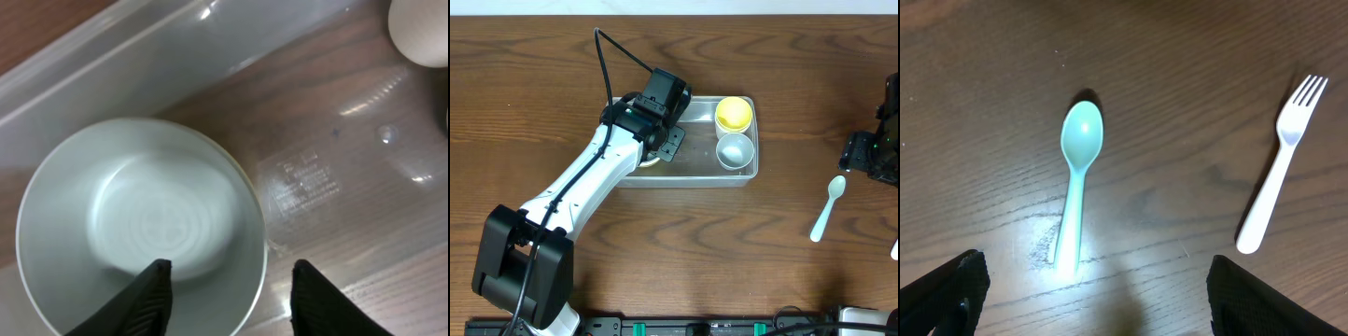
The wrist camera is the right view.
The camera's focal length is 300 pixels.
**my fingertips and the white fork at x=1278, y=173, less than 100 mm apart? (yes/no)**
no

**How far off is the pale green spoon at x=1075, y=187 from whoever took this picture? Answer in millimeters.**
The pale green spoon at x=1075, y=187 sits about 249 mm away.

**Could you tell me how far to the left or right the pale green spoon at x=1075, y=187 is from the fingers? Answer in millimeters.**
15 mm left, approximately.

